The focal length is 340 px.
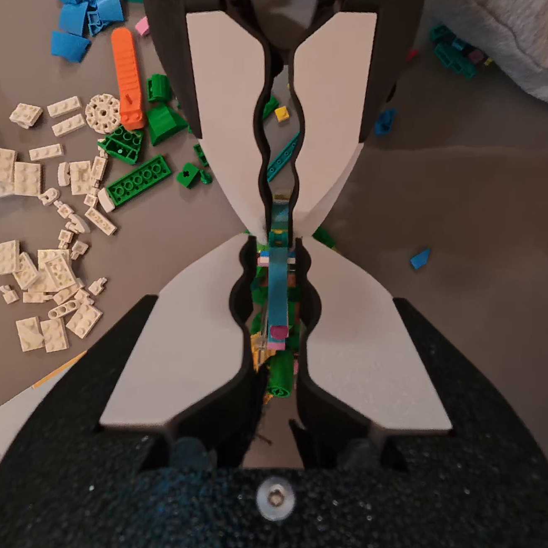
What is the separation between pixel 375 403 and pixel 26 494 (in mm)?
62

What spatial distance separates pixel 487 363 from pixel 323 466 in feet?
0.47

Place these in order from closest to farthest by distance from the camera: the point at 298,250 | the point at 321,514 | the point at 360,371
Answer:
the point at 321,514 < the point at 360,371 < the point at 298,250

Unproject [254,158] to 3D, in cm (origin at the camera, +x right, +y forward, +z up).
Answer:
(-0.8, 13.2, 4.7)

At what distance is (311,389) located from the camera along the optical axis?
0.07 metres

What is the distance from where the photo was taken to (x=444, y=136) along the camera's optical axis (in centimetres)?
23.9

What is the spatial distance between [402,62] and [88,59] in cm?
24.1

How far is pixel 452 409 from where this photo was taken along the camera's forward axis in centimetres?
6.7

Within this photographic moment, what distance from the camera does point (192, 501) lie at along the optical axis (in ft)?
0.16

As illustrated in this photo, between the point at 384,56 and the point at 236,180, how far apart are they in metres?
0.07

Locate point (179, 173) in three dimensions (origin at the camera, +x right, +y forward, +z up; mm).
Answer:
(-69, 240, 74)

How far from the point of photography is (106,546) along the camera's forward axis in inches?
1.79

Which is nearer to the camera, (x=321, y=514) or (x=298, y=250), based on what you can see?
(x=321, y=514)

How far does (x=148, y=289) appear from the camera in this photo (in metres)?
0.25

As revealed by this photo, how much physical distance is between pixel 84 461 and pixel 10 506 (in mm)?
11

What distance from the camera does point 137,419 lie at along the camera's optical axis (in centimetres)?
6.4

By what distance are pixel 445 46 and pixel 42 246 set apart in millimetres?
325

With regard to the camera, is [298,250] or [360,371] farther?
[298,250]

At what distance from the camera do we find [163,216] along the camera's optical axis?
9.85 inches

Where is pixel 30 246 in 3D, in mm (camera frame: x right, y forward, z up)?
(-186, 255, 22)

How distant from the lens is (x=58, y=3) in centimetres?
24.2

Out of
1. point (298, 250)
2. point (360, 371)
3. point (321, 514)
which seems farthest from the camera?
point (298, 250)
